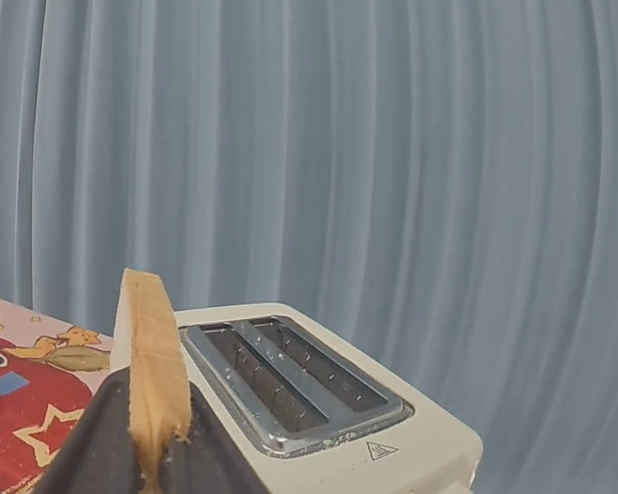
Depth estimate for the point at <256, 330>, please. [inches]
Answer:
around 11.8 in
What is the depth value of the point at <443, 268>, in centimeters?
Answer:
around 97.0 cm
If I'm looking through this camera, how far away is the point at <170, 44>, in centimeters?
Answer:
around 90.8 cm
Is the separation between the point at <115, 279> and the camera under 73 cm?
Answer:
no
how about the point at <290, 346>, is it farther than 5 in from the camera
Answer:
yes
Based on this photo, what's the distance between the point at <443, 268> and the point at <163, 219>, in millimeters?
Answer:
around 738 mm
